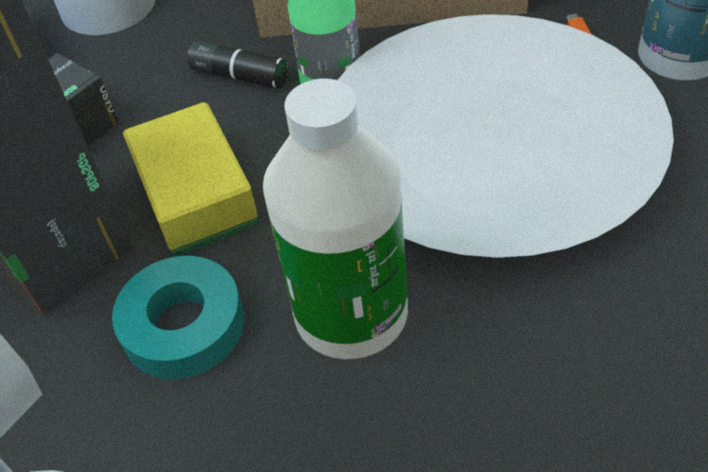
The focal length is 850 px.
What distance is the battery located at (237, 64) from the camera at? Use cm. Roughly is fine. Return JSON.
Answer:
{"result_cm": 59}
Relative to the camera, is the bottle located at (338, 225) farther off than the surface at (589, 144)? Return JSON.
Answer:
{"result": false}
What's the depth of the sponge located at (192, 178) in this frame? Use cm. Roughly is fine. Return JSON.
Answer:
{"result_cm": 50}
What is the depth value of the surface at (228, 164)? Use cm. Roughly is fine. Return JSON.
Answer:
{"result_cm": 51}
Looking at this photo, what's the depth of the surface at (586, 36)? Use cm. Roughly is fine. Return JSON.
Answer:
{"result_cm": 57}
